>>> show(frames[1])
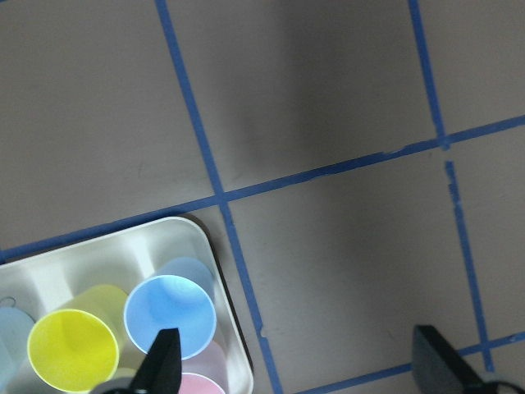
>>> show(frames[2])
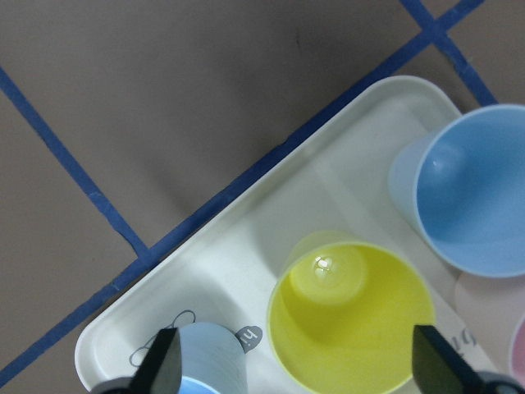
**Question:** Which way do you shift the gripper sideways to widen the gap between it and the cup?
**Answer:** left

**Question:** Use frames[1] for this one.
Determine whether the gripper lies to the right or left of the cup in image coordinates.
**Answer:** right

